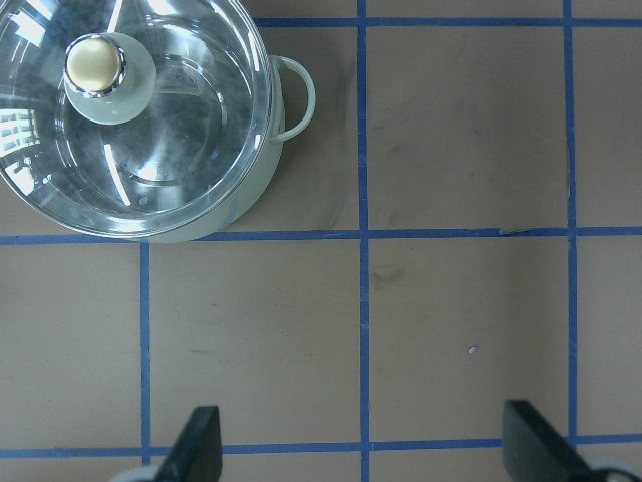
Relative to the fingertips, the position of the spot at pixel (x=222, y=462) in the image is lower.
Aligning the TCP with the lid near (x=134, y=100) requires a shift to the left.
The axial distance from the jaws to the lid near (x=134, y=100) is 20 centimetres.
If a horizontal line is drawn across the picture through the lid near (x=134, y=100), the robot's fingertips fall below it.
